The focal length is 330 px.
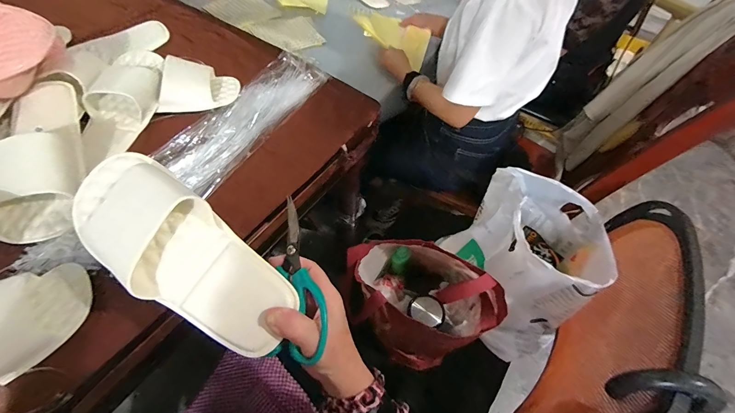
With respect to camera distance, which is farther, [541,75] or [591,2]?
[591,2]

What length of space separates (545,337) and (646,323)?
0.298 meters

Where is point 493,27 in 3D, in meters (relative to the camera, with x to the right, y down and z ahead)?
(0.215, -0.305, 0.560)

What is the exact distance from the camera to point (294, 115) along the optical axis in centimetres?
58.1

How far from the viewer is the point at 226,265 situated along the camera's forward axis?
307mm

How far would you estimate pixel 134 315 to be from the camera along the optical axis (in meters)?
0.395

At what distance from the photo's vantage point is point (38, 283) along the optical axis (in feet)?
1.237

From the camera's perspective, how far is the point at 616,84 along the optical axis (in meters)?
0.848

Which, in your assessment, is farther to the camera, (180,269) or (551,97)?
(551,97)

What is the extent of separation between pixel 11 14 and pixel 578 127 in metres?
1.243

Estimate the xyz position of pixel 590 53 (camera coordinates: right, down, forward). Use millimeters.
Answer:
(758, -520, 1115)

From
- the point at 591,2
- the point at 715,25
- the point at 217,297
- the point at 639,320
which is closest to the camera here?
the point at 217,297

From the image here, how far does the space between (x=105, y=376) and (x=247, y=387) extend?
219mm

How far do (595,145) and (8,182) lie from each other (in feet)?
3.897

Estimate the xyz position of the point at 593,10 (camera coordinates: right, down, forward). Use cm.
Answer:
(64.6, -56.2, 93.9)

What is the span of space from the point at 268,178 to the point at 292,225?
21.2 cm

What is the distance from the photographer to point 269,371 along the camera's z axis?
55.9cm

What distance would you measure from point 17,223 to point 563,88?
1.485 meters

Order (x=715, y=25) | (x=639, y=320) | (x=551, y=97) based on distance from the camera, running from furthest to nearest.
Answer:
(x=551, y=97)
(x=715, y=25)
(x=639, y=320)

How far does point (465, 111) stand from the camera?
2.372 feet

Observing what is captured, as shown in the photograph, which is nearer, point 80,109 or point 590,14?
point 80,109

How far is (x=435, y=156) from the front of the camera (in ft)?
2.916

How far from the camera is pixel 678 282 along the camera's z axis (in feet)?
1.505
